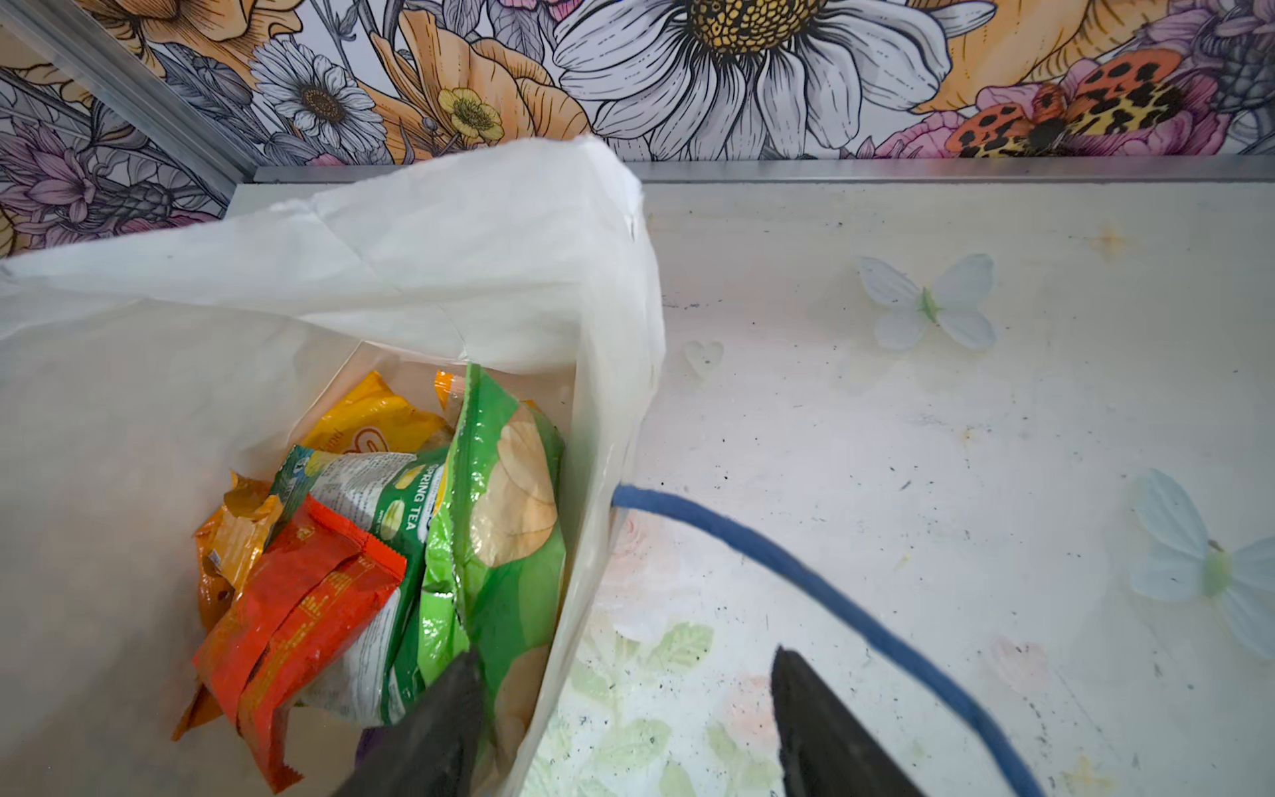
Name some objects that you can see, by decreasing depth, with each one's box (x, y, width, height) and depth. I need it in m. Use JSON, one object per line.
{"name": "yellow snack packet", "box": [298, 371, 152, 83], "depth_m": 0.314}
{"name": "yellow snack packet", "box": [194, 506, 40, 126], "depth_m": 0.255}
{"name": "yellow snack packet", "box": [209, 486, 74, 109], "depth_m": 0.237}
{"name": "red snack packet", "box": [195, 497, 211, 296], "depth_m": 0.199}
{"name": "green chip bag", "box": [415, 364, 150, 399], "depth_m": 0.186}

